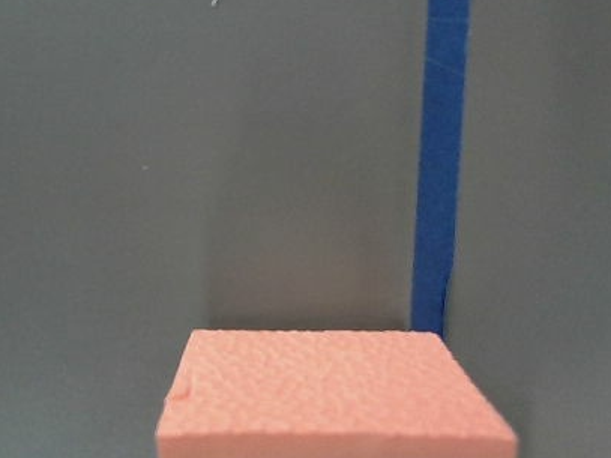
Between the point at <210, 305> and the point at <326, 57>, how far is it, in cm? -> 6.7 cm.
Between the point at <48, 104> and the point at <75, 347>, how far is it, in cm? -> 6.1 cm.
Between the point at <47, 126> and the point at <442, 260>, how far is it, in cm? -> 10.3 cm.
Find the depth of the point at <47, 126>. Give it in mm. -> 170 mm.
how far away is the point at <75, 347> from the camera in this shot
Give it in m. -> 0.174 m.
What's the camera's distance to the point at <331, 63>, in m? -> 0.171 m.
